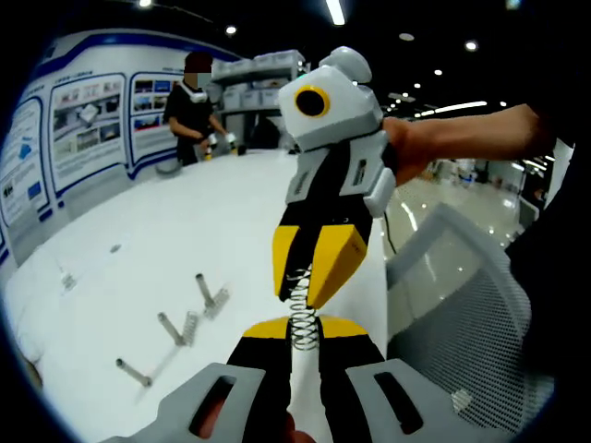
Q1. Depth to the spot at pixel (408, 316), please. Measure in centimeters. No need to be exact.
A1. Maybe 25 centimeters.

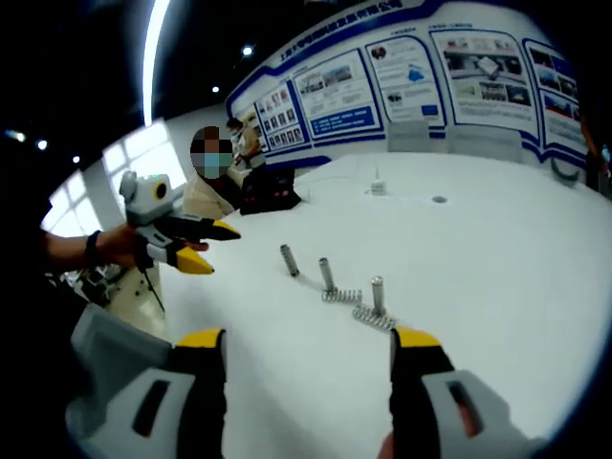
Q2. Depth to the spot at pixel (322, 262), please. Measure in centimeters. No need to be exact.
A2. Maybe 25 centimeters.

